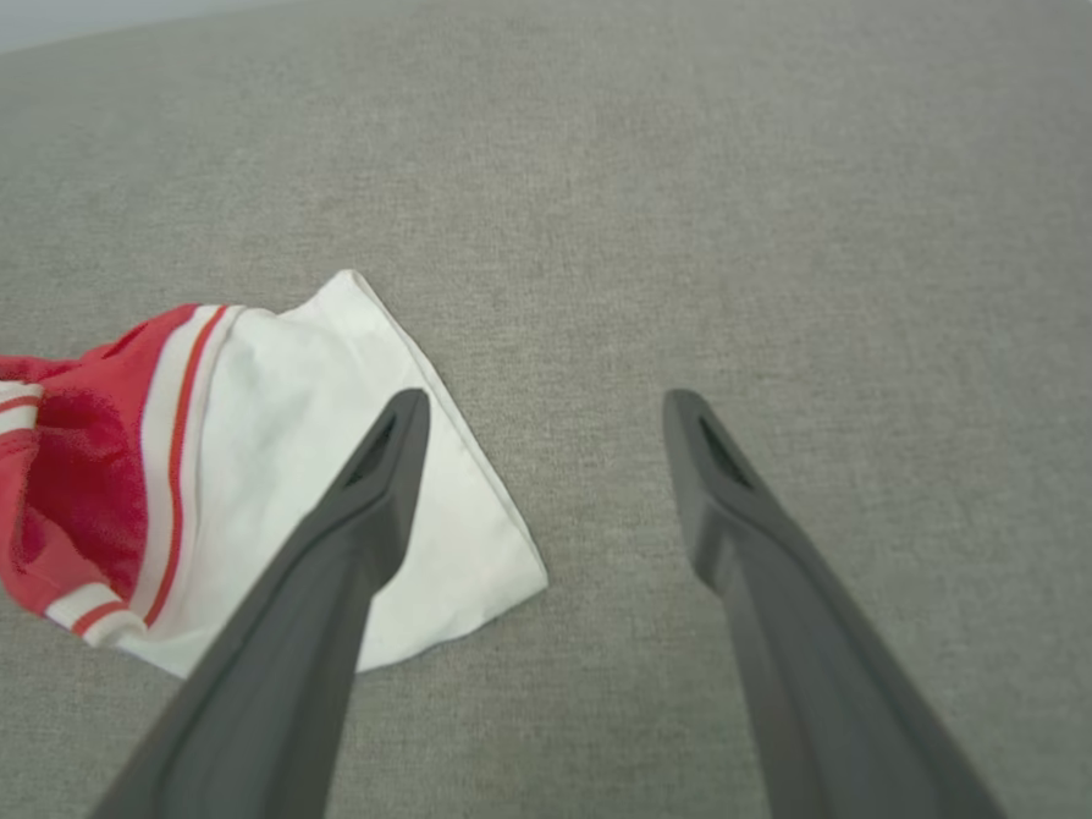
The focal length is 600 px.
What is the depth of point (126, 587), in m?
0.180
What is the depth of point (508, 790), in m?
0.159
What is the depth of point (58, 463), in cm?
18.3
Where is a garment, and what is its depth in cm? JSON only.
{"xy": [133, 496], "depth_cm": 18.7}
